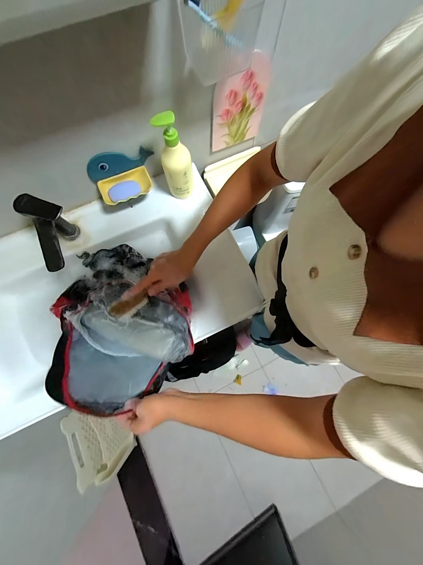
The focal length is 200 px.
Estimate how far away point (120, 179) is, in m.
0.461
